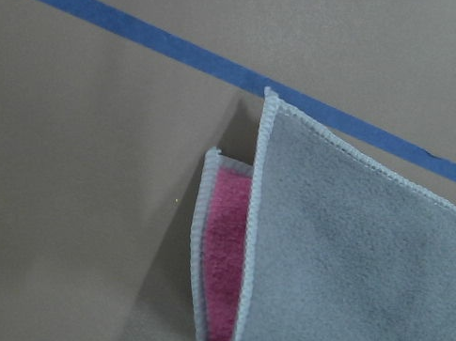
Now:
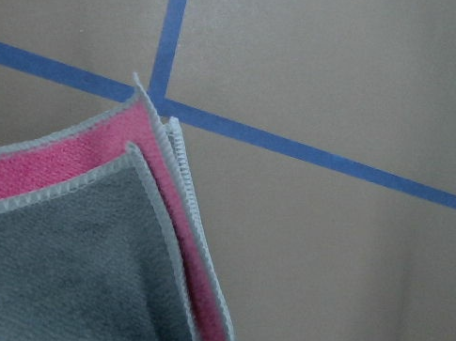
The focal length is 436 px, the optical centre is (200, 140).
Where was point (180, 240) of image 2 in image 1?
out of view
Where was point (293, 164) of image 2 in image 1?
out of view
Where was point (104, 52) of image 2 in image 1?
out of view
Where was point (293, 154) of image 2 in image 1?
out of view
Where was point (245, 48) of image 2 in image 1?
out of view
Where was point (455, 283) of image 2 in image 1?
out of view
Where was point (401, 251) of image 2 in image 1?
out of view
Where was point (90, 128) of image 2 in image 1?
out of view
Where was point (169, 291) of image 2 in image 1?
out of view
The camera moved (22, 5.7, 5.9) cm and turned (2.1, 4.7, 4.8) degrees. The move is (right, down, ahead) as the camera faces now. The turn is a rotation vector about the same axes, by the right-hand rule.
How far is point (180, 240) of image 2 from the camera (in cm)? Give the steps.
In image 1: out of view, so can't triangulate
Depth: about 19.6 cm
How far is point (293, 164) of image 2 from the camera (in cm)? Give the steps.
In image 1: out of view, so can't triangulate
Depth: about 26.6 cm
